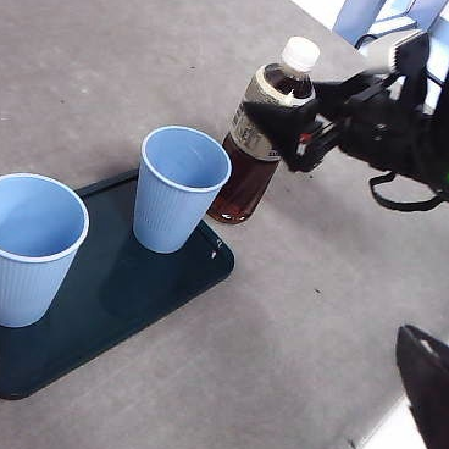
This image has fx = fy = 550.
If the photo were rotated 180 degrees, would the cup be to the left or right of the bottle near x=280, y=83? Right
Which way should the camera turn, left or right, for the cup to leave the frame before whatever is at the centre of the current view does? Right
Suppose the photo is turned upside down. Does the cup end up nearer the top than the bottle near x=280, y=83? Yes
Reading the image from its top edge downward, does the cup come after the bottle near x=280, y=83? Yes
